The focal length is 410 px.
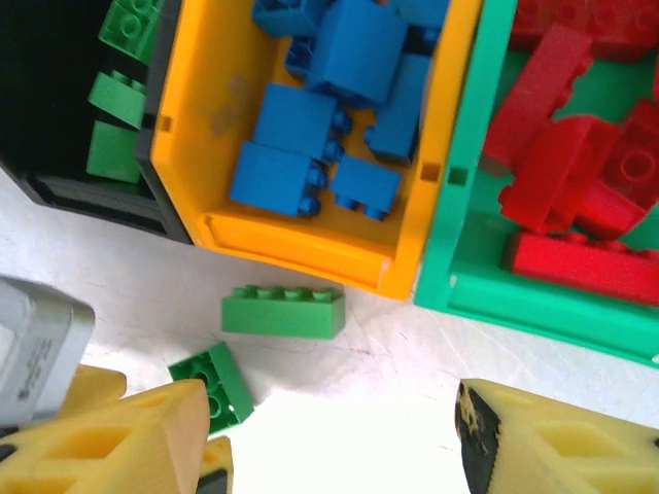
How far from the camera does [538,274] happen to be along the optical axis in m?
0.179

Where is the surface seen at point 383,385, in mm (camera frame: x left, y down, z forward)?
(-34, 79, 234)

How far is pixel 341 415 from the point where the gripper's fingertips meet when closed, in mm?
162

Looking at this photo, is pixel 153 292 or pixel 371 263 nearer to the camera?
pixel 371 263

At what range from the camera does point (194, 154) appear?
0.189m

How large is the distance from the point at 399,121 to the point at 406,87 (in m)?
0.016

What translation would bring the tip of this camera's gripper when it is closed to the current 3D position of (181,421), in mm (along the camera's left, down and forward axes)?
(29, -1, -15)

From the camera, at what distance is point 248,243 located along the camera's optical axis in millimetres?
209

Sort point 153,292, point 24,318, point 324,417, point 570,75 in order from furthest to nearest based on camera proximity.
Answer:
1. point 153,292
2. point 324,417
3. point 570,75
4. point 24,318

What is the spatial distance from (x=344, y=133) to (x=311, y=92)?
0.028m

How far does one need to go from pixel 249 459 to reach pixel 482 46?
258mm

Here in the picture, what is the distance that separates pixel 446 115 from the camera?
14.7 centimetres

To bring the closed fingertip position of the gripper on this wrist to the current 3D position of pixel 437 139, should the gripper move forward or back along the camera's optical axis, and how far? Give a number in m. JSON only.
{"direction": "forward", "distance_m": 0.055}

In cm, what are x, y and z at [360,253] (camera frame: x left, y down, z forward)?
(-1.7, 0.2, 18.9)

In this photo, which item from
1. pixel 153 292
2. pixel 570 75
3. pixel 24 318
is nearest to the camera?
pixel 24 318

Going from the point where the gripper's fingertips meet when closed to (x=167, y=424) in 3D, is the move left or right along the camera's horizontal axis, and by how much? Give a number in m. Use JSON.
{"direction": "left", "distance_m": 0.030}

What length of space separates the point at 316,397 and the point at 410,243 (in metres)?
0.129

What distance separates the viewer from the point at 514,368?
0.215 m

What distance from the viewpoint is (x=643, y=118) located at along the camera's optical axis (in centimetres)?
17.7

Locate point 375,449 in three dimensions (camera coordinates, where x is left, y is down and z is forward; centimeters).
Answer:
(-3.0, 11.8, 23.6)

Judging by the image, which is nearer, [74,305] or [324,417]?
[74,305]

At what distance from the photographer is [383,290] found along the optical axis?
0.197 m

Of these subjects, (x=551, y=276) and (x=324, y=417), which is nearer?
(x=551, y=276)

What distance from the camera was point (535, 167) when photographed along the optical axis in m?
0.167

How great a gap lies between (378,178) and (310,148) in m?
0.038

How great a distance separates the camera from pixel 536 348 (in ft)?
0.696
